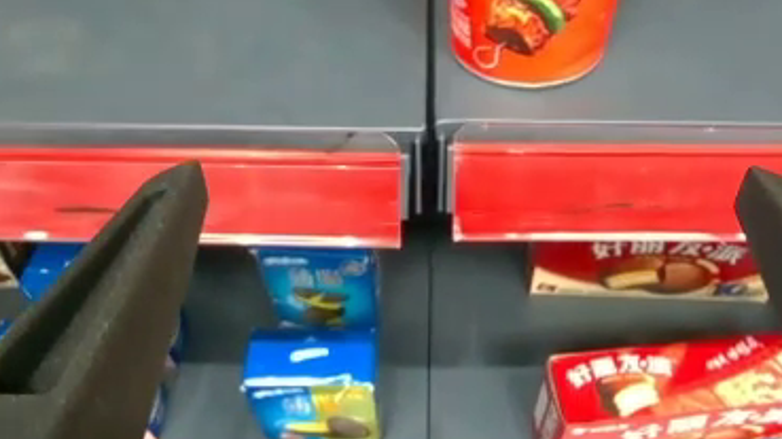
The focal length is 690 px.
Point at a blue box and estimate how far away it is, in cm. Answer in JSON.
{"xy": [310, 367], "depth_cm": 49.3}
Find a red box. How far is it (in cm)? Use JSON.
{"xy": [653, 406], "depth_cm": 49.2}
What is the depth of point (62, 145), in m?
0.270
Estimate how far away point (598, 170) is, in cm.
26.3
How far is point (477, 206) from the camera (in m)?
0.271
